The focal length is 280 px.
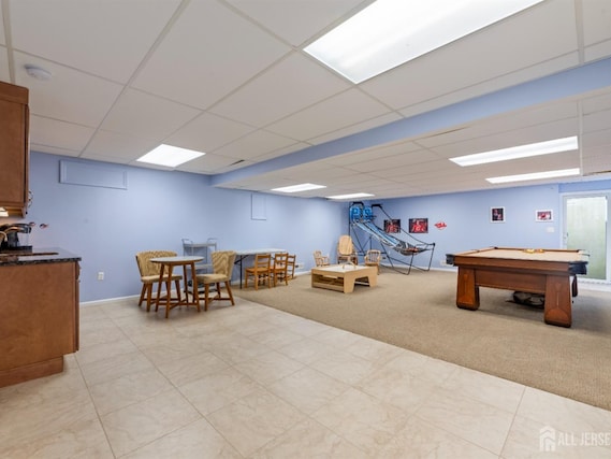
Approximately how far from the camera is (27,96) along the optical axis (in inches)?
93.6

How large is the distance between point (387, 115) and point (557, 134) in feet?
6.89

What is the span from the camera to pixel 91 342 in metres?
3.23

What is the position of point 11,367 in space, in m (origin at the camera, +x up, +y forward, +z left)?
(-1.10, 2.31, 2.36)

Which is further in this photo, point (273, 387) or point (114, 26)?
point (273, 387)

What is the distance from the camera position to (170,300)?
4.53m

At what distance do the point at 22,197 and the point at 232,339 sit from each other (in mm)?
2337

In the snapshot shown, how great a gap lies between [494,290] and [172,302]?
6.29 metres

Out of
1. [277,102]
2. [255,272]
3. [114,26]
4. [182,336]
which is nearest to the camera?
[114,26]

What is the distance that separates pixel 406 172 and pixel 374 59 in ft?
11.7

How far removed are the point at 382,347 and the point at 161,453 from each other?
7.22 feet

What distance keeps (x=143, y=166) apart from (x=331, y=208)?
616cm

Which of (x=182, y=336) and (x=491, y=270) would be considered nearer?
(x=182, y=336)

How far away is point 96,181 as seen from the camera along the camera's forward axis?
4975mm

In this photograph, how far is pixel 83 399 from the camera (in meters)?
2.13

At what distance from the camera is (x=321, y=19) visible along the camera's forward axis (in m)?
1.67

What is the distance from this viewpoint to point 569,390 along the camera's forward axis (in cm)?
218

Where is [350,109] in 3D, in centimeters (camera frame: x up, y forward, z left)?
(122, 286, -46)

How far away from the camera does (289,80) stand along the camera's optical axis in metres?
2.31

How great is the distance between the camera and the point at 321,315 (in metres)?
4.25

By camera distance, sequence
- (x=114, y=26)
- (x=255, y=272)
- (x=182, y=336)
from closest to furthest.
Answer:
(x=114, y=26) → (x=182, y=336) → (x=255, y=272)

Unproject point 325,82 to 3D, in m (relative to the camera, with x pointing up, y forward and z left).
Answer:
(1.21, 2.33, -0.17)
